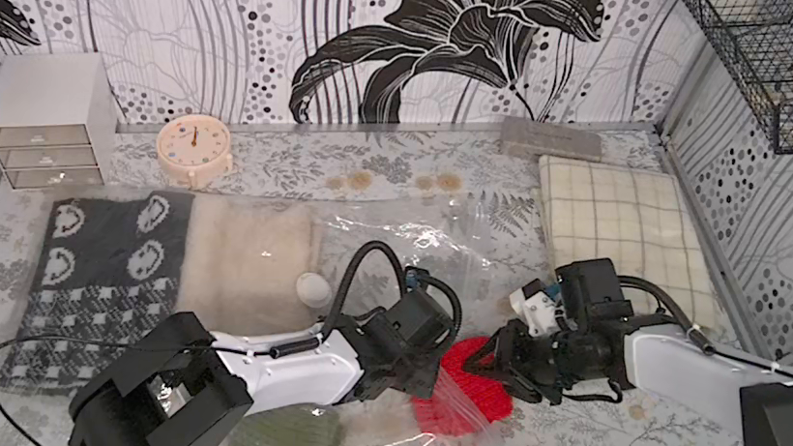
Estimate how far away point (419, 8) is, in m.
1.09
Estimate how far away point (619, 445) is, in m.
0.88
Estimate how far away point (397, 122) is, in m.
1.27
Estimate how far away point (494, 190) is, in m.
1.15
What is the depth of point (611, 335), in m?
0.69
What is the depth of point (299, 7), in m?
1.10
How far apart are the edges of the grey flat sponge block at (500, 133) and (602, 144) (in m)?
0.17
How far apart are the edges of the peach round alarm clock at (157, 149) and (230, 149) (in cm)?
12.2
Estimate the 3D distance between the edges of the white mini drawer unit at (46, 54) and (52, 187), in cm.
21.5
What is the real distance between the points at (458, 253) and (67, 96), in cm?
64.5
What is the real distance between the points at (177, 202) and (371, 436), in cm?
43.4
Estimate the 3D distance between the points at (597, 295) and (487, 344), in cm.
16.7
